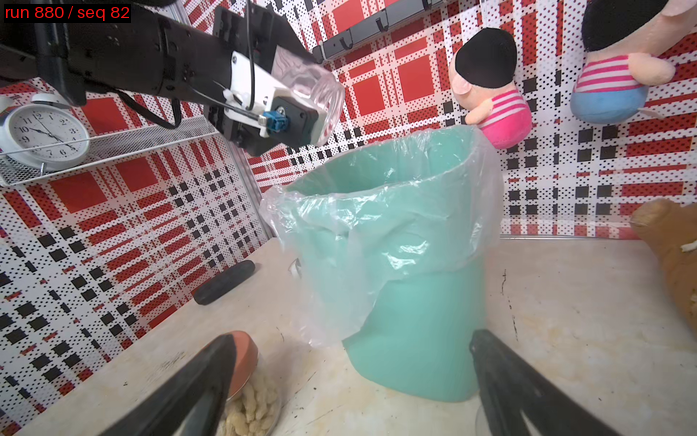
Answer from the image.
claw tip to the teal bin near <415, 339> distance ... 17.6 centimetres.
